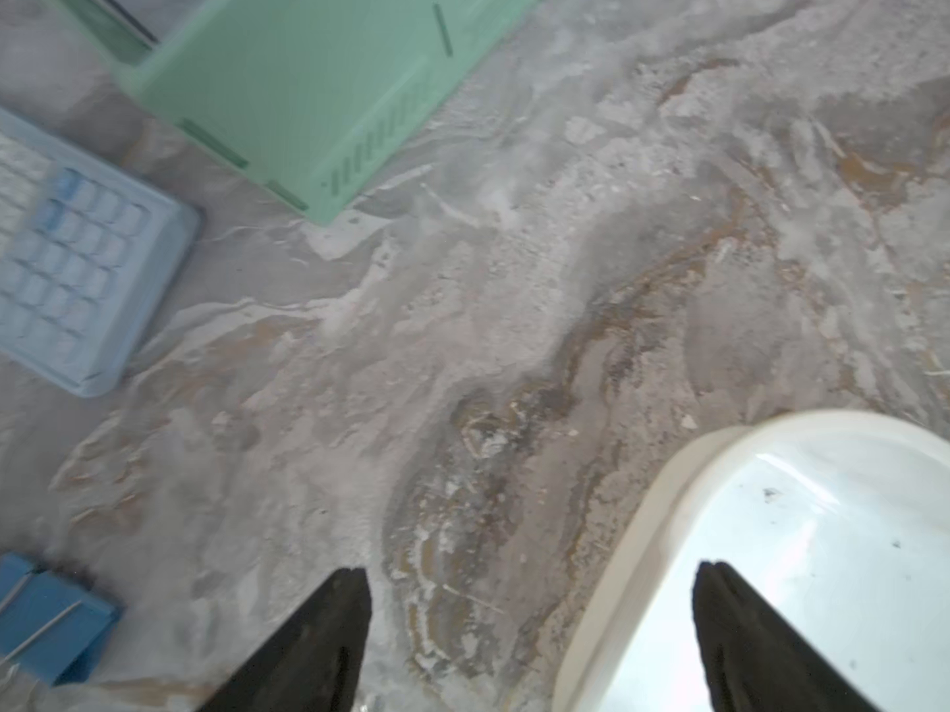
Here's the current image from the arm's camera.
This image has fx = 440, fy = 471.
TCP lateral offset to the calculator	18.5 cm to the left
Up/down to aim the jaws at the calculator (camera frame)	up
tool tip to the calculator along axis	10.3 cm
